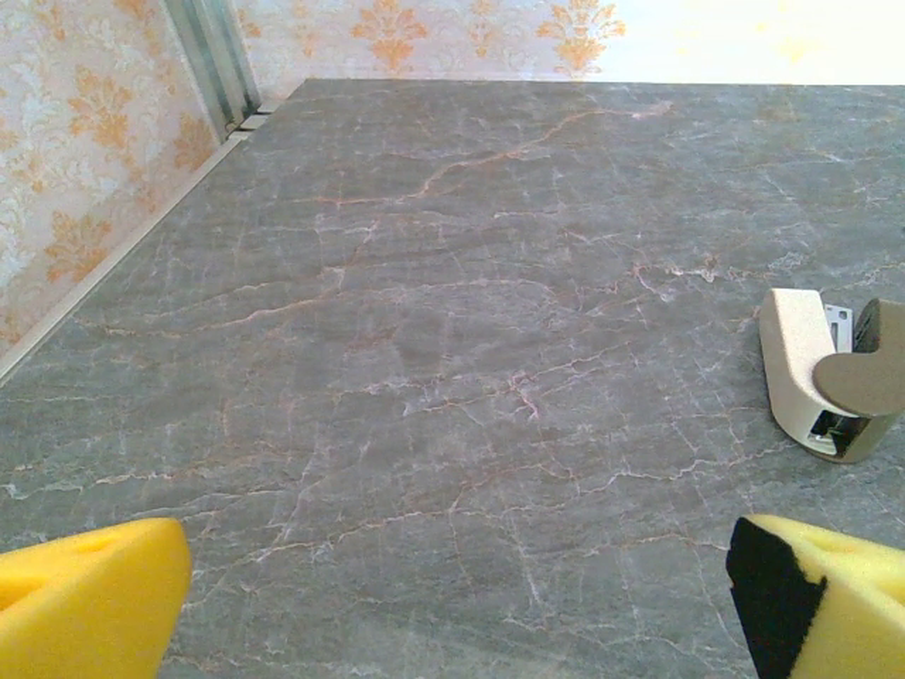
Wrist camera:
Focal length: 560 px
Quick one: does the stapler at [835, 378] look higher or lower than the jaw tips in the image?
higher

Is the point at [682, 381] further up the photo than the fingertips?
yes

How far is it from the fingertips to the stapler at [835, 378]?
around 0.150 meters

